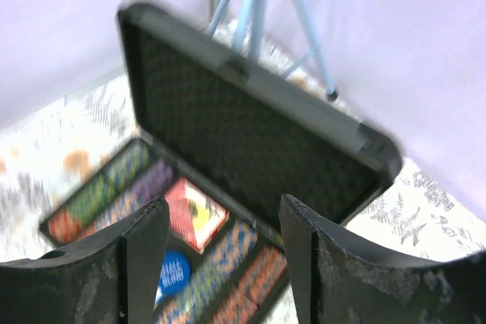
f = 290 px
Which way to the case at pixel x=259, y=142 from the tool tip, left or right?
I'm going with right.
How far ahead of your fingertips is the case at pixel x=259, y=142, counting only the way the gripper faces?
Estimated 0.15 m.
